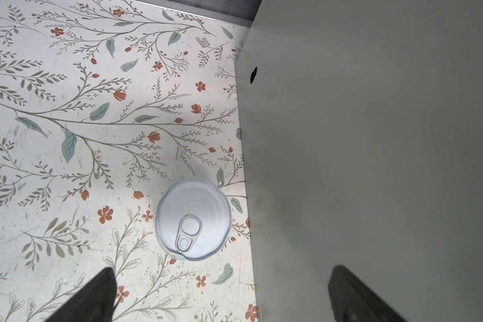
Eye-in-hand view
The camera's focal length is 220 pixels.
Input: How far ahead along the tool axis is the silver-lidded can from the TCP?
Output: Roughly 4.1 in
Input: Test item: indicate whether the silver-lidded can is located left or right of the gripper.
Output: Left
